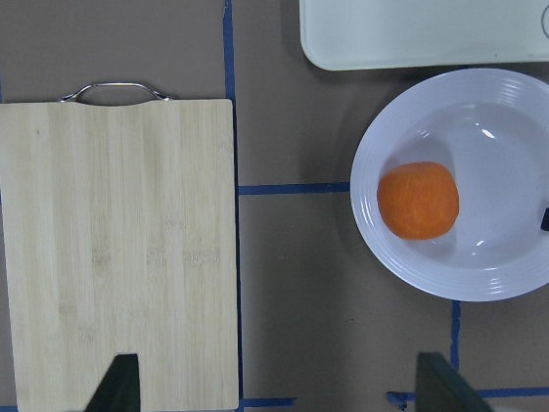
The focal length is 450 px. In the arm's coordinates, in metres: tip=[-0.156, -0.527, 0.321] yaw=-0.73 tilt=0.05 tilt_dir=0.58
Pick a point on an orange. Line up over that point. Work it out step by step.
Orange: at (417, 193)
Where the gripper would land: (249, 235)
Error right in the picture ≈ 0.165 m
Error up in the picture ≈ 0.043 m
Picture right, in the arm's axes = (cos(yaw), sin(yaw)) = (cos(-0.73), sin(-0.73)) = (0.745, -0.667)
Picture up, in the arm's axes = (-sin(yaw), cos(yaw)) = (0.667, 0.745)
Move = error right × picture right + error up × picture up = 0.165 × (0.745, -0.667) + 0.043 × (0.667, 0.745) = (0.152, -0.078) m
Goal = tip + move = (-0.156, -0.527) + (0.152, -0.078) = (-0.004, -0.605) m
Length of the move = √(0.152² + (-0.078)²) = 0.171 m
Lined up before moving (within 0.02 m)? 0.171 ≥ 0.02, so no
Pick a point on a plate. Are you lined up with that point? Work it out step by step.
Plate: at (478, 121)
Where the gripper would land: (249, 235)
Error right in the picture ≈ 0.232 m
Error up in the picture ≈ 0.112 m
Picture right, in the arm's axes = (cos(yaw), sin(yaw)) = (cos(-0.73), sin(-0.73)) = (0.745, -0.667)
Picture up, in the arm's axes = (-sin(yaw), cos(yaw)) = (0.667, 0.745)
Move = error right × picture right + error up × picture up = 0.232 × (0.745, -0.667) + 0.112 × (0.667, 0.745) = (0.248, -0.071) m
Goal = tip + move = (-0.156, -0.527) + (0.248, -0.071) = (0.092, -0.598) m
Length of the move = √(0.248² + (-0.071)²) = 0.258 m
Lined up (within 0.02 m)? 0.258 ≥ 0.02, so no
